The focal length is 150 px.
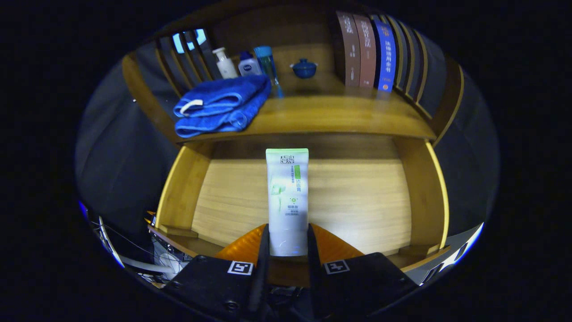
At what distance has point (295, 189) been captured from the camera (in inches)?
5.30

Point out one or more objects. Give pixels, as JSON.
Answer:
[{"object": "open drawer", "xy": [188, 188]}]

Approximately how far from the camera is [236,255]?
0.267ft

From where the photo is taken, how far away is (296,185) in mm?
136

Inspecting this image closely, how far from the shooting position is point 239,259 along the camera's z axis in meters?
0.077

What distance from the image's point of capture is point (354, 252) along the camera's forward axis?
0.261 ft

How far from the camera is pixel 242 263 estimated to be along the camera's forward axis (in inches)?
2.63

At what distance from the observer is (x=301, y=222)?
12.4 centimetres

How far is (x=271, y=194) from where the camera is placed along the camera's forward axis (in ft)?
0.438

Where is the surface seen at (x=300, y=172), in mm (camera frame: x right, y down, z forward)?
(10, 6, 139)

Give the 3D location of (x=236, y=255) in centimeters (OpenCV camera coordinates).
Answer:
(-3.9, 7.3, 8.2)
